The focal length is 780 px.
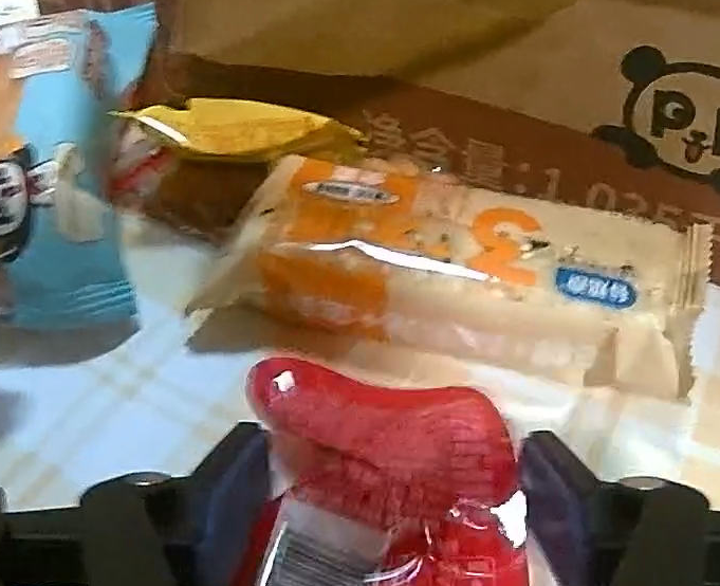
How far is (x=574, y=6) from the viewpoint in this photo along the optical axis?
17.6cm

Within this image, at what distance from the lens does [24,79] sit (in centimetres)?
20.0

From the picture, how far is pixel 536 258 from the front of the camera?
0.17 meters

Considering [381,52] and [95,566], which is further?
[381,52]

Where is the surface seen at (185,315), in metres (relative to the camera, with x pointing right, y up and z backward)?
(-0.045, -0.006, -0.202)

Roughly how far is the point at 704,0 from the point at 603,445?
4.12 inches

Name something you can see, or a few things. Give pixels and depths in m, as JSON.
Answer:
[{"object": "red sachet", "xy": [401, 510], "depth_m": 0.123}, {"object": "panda carton", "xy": [612, 87], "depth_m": 0.186}]

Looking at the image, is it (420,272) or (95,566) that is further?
(420,272)

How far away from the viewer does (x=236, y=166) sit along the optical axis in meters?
0.22

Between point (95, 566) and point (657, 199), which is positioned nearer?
point (95, 566)

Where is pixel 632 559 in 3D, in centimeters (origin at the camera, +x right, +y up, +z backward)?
(2.8, -2.8, -7.5)

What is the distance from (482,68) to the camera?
19.9 centimetres

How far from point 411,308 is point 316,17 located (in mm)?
72

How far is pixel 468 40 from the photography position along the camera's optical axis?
191 mm

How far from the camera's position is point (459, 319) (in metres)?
0.18

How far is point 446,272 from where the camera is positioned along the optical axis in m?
0.18

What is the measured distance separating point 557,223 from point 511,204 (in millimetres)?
13

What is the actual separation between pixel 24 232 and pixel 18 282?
0.01 metres
